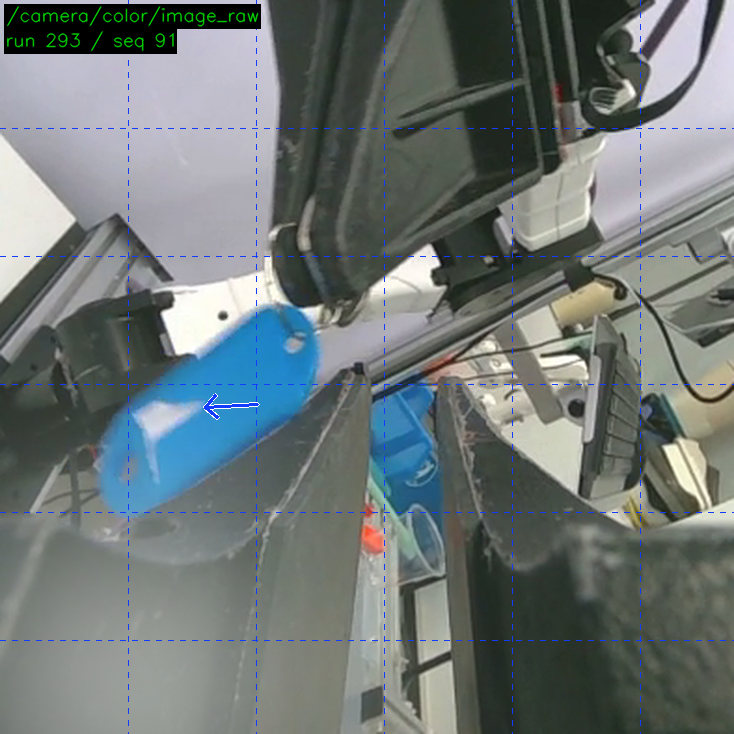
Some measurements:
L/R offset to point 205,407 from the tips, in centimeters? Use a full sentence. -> Centering the tool tip on point 205,407 calls for a sideways translation of 2.9 centimeters to the left.
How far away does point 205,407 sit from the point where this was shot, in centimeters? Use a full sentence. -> The distance from the camera to point 205,407 is 11.4 centimeters.
